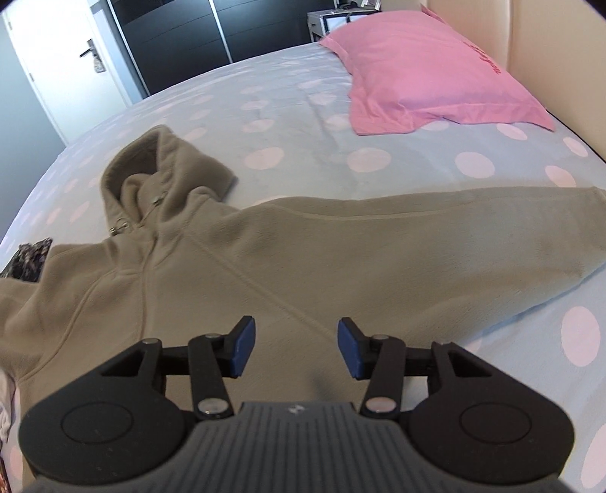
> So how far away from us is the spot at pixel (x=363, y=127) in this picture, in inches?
Its depth is about 19.1 in.
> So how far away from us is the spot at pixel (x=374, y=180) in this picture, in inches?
Its depth is about 15.4 in.
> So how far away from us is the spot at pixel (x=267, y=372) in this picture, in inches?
Its depth is about 8.7 in.
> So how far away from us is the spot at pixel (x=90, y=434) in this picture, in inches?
Its depth is about 1.4 in.
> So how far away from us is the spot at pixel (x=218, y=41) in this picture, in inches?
Its depth is about 65.2 in.
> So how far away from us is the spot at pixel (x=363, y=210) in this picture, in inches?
Its depth is about 13.1 in.
